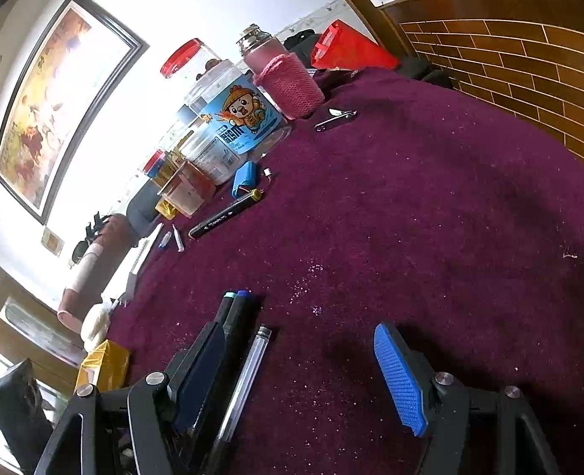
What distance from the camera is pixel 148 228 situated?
1.66 m

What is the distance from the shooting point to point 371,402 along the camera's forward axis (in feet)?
0.32

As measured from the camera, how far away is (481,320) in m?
0.09

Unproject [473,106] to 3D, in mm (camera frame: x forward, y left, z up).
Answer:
(159, -150, 115)

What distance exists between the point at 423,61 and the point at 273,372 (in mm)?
1209

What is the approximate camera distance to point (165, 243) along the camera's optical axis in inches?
18.81

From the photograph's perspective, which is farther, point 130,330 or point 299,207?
point 130,330

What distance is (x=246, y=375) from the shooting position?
0.15m

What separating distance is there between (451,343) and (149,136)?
1971mm

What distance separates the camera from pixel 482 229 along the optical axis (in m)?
0.11

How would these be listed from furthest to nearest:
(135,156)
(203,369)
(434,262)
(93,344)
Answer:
(135,156) > (93,344) > (434,262) > (203,369)

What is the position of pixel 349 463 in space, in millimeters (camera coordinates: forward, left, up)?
(81, -26, -100)

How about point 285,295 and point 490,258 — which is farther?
point 285,295

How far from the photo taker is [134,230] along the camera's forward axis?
168.2 centimetres

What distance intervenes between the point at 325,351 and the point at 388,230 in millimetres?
83

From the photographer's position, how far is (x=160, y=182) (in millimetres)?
422

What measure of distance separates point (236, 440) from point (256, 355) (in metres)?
0.06

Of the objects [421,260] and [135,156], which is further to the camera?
[135,156]

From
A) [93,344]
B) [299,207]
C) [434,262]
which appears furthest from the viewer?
[93,344]

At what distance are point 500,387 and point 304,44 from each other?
164.4 cm

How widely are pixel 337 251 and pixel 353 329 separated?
0.06 metres

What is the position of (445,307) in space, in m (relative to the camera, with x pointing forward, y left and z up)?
(0.104, -0.072, -0.032)

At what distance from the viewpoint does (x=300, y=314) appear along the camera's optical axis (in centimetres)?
16.1
